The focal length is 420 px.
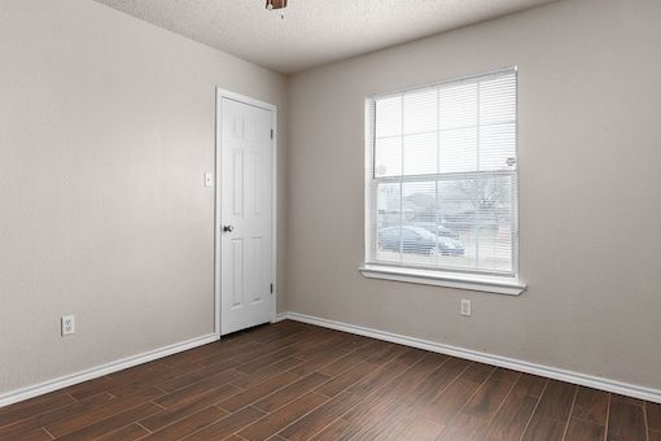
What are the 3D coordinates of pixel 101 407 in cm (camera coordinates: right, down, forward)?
(-133, 108, 237)

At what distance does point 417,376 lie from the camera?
2961 millimetres

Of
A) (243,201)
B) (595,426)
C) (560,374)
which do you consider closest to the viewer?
(595,426)

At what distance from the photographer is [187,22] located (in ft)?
10.1

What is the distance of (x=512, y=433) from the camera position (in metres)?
2.25

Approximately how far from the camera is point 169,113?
3.24 meters

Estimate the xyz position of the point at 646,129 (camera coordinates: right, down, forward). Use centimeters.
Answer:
(191, -56, 267)

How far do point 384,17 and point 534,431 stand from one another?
280 cm

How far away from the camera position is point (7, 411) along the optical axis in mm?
2268

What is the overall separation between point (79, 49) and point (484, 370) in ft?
11.8

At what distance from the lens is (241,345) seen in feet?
11.6

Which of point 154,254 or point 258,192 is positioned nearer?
point 154,254

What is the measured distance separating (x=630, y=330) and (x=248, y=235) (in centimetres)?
297

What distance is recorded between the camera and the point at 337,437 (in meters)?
2.15

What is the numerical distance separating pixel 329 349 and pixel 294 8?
2648 mm

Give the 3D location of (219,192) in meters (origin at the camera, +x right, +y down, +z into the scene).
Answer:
(-1.00, -0.25, 3.68)

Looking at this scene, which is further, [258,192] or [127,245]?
[258,192]

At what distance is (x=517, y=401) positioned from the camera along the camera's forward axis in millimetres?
2619

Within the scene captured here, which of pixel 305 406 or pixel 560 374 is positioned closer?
pixel 305 406

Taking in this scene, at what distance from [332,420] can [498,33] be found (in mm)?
2903

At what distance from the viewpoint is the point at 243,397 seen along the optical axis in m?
2.56

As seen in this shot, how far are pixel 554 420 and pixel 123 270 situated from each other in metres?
2.87

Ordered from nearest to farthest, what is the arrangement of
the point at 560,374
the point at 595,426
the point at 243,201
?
1. the point at 595,426
2. the point at 560,374
3. the point at 243,201
